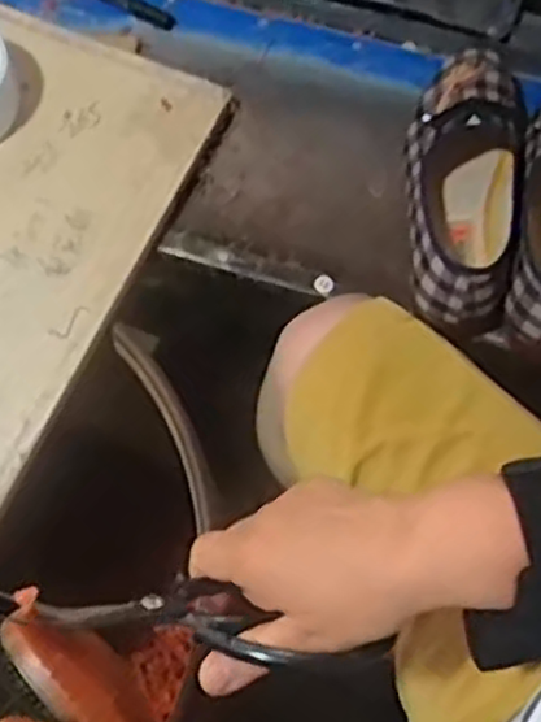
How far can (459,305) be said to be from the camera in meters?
0.631

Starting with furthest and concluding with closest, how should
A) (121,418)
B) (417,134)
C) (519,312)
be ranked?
1. (121,418)
2. (417,134)
3. (519,312)

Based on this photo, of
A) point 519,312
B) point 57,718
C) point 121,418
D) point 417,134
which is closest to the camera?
point 57,718

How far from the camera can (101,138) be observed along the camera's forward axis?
730mm

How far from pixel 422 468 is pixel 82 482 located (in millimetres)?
581

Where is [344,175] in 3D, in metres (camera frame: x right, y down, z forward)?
(0.059, -0.149, 0.737)

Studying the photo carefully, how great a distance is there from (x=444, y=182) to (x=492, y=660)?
384 millimetres

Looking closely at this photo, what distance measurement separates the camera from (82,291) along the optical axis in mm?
675

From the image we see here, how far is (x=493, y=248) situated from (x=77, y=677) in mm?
408

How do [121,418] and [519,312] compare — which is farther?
[121,418]

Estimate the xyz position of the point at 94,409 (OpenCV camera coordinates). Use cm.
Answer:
(-19.7, 5.4, 102.5)

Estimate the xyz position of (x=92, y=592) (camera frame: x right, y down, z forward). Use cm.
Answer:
(-21.1, 27.3, 109.1)

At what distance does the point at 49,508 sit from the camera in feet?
3.526

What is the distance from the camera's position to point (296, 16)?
809 millimetres

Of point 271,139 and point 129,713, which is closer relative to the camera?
point 129,713

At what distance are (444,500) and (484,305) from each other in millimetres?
234

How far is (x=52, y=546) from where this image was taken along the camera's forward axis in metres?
1.083

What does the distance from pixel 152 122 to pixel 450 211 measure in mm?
250

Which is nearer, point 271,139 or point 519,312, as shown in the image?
point 519,312

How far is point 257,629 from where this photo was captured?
437 mm

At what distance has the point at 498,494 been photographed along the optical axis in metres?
0.429

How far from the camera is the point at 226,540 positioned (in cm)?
46.3

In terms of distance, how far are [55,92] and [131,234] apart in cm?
15.6
